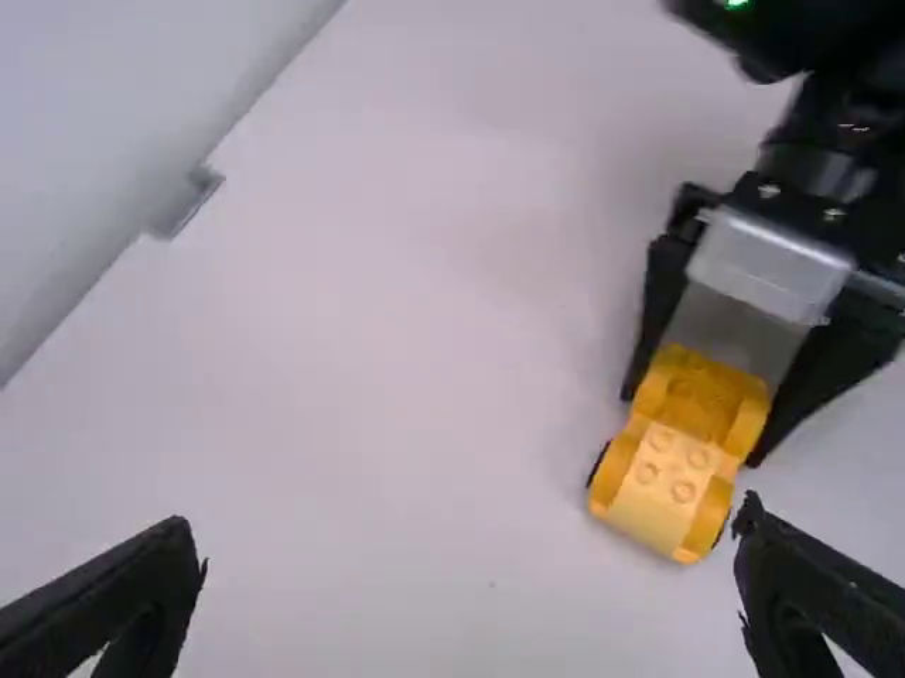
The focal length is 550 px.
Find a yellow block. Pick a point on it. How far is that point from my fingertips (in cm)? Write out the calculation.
Where the fingertips would meet: pixel (467, 544), depth ≈ 9.5 cm
Yellow block: pixel (661, 486), depth ≈ 23.4 cm
Forward = object depth - fingertip depth = 23.4 - 9.5 = 13.9 cm
Right of the fingertips ≈ 8.3 cm
Down from the fingertips ≈ 2.6 cm
Straight-line distance = sqrt(forward^2 + right^2 + down^2) = sqrt(13.9^2 + 8.3^2 + 2.6^2) = 16.4 cm
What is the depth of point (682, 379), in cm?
26.3
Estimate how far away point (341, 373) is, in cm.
32.7
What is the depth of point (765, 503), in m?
0.259
